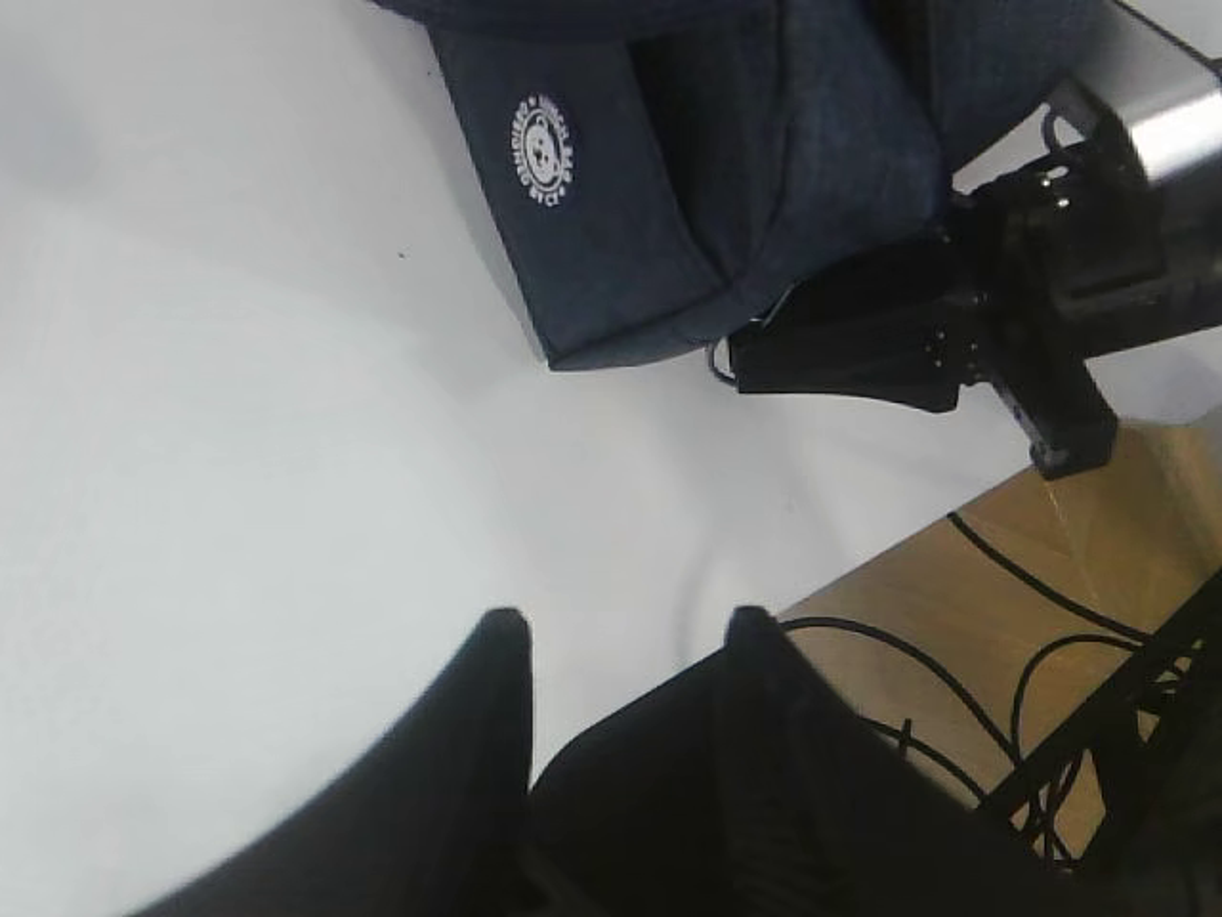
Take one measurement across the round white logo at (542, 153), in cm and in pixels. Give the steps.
Actual size: about 3.5 cm
Edges: (542, 94), (542, 205)
Size in the image = 205 - 94 = 111 px
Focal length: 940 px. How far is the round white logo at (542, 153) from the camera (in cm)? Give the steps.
Depth = focal length * actual size / size in the image = 940 * 3.5 / 111 = 29.6 cm
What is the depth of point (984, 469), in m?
0.417
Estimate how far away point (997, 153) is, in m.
0.432
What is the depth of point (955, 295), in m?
0.270
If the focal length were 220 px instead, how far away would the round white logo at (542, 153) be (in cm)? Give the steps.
Depth = focal length * actual size / size in the image = 220 * 3.5 / 111 = 6.9 cm
